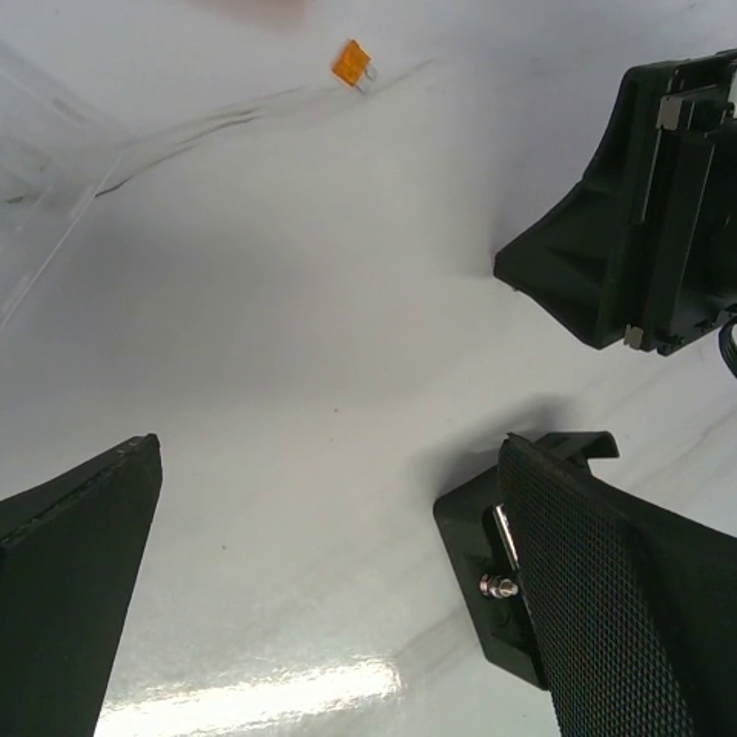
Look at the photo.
side offset from the gripper to the tiny orange fuse	Right 2 cm.
TCP advance needed to reach the tiny orange fuse	20 cm.
